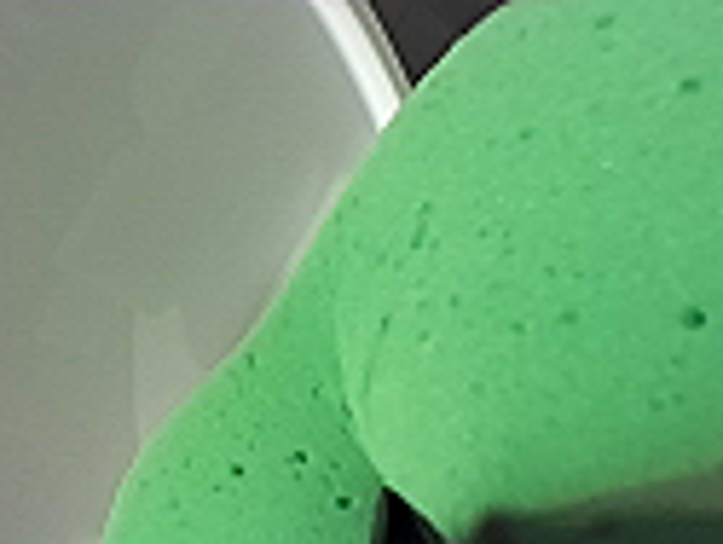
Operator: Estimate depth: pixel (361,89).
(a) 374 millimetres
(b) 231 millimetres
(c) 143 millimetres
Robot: b
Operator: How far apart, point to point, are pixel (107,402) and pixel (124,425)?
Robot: 16 millimetres
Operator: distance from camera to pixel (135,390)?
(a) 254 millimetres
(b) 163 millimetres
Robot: a
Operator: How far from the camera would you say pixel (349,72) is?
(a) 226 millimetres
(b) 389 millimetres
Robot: a
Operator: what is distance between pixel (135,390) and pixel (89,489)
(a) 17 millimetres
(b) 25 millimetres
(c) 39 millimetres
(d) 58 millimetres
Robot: d
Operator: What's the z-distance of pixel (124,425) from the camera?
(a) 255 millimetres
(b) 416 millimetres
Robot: a
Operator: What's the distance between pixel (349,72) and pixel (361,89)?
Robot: 10 millimetres
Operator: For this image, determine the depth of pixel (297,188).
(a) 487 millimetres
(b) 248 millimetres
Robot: b
